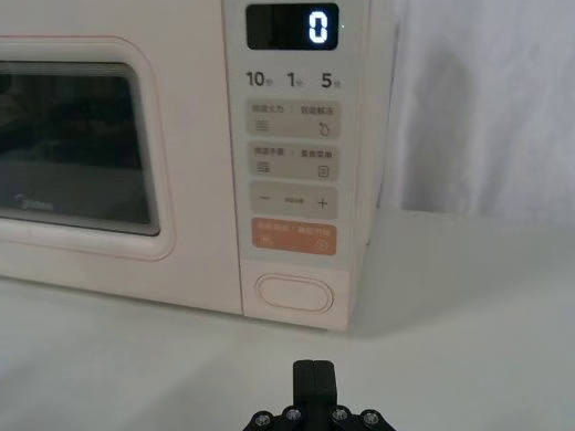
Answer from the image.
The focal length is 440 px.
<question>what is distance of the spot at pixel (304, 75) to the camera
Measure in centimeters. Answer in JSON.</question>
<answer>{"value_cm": 24.8}</answer>
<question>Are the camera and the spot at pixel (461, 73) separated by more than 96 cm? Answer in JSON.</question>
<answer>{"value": false}</answer>
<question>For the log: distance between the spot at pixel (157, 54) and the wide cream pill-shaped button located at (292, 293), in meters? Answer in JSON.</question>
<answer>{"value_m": 0.181}</answer>
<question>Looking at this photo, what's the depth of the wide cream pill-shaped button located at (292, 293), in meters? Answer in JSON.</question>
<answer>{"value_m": 0.314}</answer>
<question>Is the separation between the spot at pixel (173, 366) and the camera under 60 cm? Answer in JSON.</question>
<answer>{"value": true}</answer>
